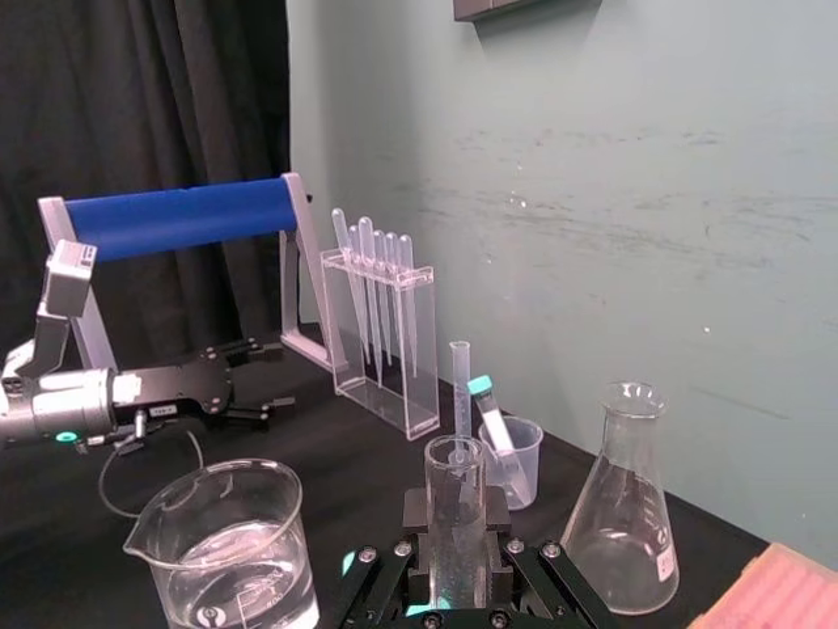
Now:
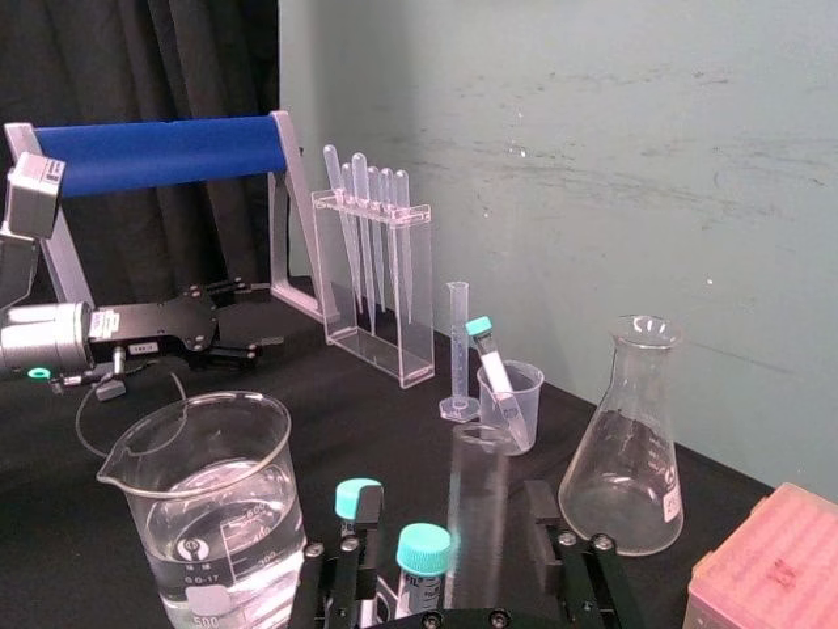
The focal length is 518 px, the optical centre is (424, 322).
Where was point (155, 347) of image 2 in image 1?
[174, 410]
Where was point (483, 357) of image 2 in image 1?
[485, 414]
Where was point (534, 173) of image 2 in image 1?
[535, 223]
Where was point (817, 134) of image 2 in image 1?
[800, 192]
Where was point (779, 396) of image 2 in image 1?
[780, 442]
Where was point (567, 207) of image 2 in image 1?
[567, 256]
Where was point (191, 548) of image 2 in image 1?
[210, 616]
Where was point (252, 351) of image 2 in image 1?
[265, 412]
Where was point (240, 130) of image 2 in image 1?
[253, 193]
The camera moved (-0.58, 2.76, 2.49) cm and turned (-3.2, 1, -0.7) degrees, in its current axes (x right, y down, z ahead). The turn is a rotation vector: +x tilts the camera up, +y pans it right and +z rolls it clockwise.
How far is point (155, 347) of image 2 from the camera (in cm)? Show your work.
Match in image 1: (174, 410)
Lens distortion: small
Without the rotation = (174, 410) rotated by (3.2, -1, 0.7) degrees = (164, 378)
Disparity in y = 378 - 347 = 31 px
Pixels from centre = 378 - 322 = 56 px
Depth = (focal length · move down - pixels from centre · move ahead) / disparity = (518 · 2.76 - 56 · 2.49) / 31 = (1429.68 - 139.44) / 31 = 1290.24 / 31 = 41.6 cm
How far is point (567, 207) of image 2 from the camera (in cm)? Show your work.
Match in image 1: (567, 256)
Lens distortion: small
Without the rotation = (567, 256) rotated by (3.2, -1, 0.7) degrees = (559, 228)
Disparity in y = 228 - 207 = 21 px
Pixels from centre = 228 - 322 = -94 px
Depth = (focal length · move down - pixels from centre · move ahead) / disparity = (518 · 2.76 - (-94) · 2.49) / 21 = (1429.68 - (-234.06)) / 21 = 1663.74 / 21 = 79.2 cm
